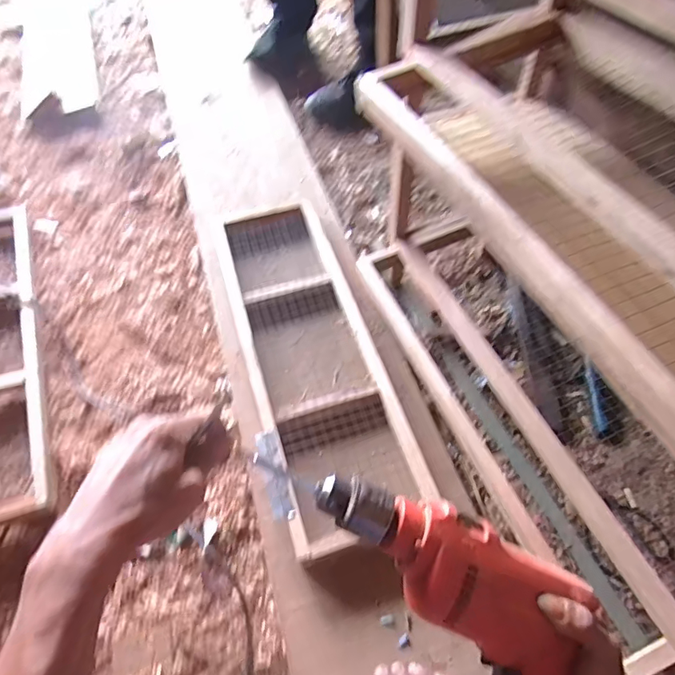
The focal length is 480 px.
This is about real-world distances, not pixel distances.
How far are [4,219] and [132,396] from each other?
1.659 ft

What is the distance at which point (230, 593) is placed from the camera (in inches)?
24.63

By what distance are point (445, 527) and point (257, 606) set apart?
1.209ft

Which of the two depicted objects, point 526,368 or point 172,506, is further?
point 526,368

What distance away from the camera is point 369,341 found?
745 millimetres

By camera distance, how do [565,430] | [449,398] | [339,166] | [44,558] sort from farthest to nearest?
1. [339,166]
2. [565,430]
3. [449,398]
4. [44,558]

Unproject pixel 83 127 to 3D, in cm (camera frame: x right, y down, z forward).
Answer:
(-65.8, -54.4, 124.9)

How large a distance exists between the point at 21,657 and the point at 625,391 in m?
0.399

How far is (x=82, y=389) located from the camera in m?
0.789

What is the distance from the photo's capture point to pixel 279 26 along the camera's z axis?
130.0 centimetres

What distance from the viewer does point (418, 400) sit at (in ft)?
2.410

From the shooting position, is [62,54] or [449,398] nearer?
[449,398]

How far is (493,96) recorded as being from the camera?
19.59 inches

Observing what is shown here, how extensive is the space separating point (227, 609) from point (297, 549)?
0.442 feet

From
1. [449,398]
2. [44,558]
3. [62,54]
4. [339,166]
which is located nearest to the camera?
[44,558]

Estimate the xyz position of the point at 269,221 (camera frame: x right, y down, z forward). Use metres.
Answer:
(-0.131, -0.222, 0.927)

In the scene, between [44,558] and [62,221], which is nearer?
[44,558]

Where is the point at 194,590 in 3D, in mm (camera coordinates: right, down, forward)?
(-187, 331, 630)

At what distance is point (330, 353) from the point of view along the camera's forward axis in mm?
782

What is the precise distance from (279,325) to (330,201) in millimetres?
346

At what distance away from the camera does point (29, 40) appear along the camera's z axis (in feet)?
4.951

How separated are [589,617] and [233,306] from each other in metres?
0.627

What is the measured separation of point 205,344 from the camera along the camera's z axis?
833mm
